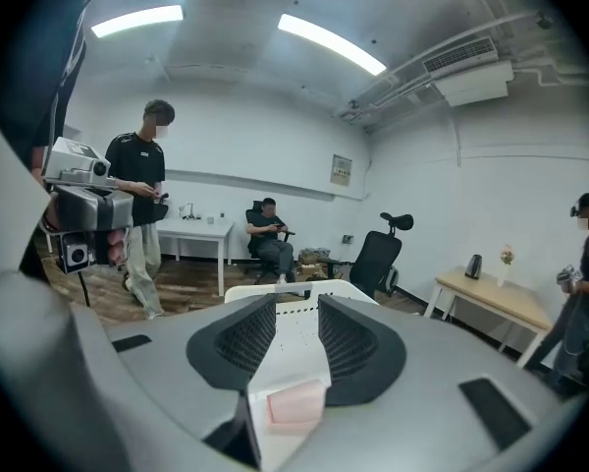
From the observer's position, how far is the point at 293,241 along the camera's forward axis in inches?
111.78

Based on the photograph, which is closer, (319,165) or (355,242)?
(319,165)

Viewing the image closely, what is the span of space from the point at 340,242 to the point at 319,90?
2.948 metres

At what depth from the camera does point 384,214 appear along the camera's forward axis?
49.03 inches

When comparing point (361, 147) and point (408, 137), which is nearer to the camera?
point (408, 137)

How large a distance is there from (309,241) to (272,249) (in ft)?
3.903

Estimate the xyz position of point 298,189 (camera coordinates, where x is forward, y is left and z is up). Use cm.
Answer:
(262.7, -8.0, 85.6)

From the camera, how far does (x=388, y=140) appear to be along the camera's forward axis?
2.310 metres

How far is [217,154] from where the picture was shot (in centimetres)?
200.1

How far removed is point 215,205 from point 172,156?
1.072 meters

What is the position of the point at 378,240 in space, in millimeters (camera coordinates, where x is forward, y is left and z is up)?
(1212, -745, -47)

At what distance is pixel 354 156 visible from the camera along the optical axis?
2.772 meters

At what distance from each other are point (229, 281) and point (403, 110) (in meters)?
4.094

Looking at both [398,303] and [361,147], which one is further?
[361,147]

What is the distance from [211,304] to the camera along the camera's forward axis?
1.467 meters

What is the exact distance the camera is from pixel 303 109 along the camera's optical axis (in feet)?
7.222

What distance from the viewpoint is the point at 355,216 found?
3160mm

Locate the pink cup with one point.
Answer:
[295,404]
